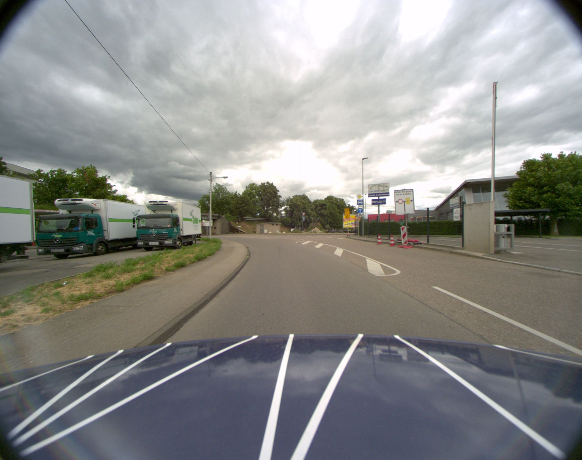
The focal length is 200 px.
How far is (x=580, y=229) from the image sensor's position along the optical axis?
21469mm

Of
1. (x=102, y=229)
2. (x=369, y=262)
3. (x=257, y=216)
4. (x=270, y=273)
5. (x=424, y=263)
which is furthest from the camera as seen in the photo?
(x=257, y=216)

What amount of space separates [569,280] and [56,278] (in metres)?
15.3

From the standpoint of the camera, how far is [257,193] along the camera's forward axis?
235ft

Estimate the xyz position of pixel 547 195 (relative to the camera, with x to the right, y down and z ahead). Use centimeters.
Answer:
(2482, -351, 1984)

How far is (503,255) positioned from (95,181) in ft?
158

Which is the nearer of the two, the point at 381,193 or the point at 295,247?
the point at 295,247

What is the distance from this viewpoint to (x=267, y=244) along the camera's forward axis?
21.3 meters

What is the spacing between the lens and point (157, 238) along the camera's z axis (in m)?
13.6

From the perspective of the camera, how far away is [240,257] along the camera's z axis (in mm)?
11393

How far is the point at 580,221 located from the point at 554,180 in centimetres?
629

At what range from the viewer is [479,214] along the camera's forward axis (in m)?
8.46

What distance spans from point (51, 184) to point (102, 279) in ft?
161

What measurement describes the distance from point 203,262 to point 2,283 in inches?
235

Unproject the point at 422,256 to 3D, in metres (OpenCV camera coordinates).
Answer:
(6.29, 1.19, 9.86)

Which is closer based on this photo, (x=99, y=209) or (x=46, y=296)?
(x=46, y=296)

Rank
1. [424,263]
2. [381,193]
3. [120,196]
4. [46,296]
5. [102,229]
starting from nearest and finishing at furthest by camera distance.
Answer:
[46,296] → [424,263] → [102,229] → [381,193] → [120,196]

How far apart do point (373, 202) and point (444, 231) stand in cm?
1711

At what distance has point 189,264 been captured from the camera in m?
8.46

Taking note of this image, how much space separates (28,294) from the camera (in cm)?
472

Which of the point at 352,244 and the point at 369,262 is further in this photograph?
the point at 352,244

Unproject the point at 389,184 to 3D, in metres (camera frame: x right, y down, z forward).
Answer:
(19.13, -9.50, 40.28)

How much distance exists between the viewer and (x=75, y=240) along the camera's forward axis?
36.8 feet
